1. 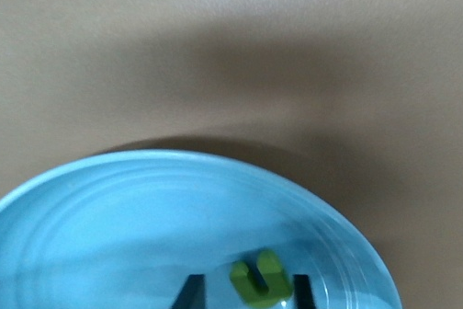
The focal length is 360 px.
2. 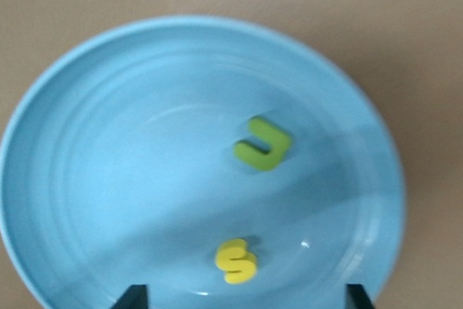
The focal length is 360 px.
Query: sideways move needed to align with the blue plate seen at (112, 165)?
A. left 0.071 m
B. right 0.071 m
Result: A.
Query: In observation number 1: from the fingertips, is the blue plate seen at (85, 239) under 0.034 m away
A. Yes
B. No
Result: B.
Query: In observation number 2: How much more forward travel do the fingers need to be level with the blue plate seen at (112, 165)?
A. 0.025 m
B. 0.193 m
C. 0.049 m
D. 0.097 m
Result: A.
